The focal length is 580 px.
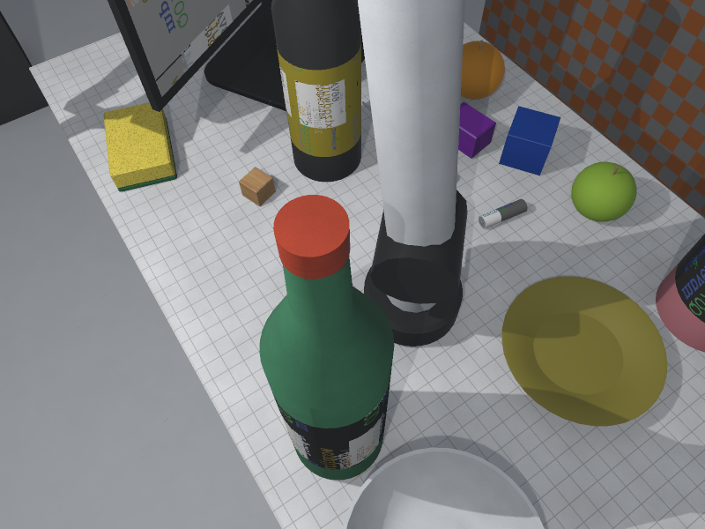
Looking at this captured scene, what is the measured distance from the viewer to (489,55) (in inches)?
25.17

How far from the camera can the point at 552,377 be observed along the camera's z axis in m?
0.502

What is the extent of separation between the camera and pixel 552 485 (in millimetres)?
459

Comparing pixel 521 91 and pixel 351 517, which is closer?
pixel 351 517

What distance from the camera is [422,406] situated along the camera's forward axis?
49.4 cm

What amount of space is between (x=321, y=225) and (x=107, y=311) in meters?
1.126

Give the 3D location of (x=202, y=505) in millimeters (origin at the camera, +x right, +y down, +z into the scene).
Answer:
(-266, 427, 1021)

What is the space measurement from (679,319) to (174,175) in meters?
0.516

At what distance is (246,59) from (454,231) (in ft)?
1.379

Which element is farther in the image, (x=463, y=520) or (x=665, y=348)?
(x=665, y=348)

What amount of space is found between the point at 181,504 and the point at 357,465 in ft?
2.351

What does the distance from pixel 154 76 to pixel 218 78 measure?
8.03 inches

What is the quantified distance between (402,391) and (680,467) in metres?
0.231

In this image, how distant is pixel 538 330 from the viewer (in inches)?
20.68

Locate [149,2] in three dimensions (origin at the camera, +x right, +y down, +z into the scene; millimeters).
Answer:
(-164, -211, 464)

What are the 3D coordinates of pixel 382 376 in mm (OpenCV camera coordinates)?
(16, 60, 311)

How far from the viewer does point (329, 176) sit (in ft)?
2.024

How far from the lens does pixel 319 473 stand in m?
0.453

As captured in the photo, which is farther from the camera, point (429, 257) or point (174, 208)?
point (174, 208)

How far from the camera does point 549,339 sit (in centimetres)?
52.1

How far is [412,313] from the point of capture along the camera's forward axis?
1.646 ft

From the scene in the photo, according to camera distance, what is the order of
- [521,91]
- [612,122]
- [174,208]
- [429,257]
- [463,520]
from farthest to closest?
1. [612,122]
2. [521,91]
3. [174,208]
4. [463,520]
5. [429,257]

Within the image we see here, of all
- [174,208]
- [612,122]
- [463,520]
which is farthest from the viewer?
[612,122]
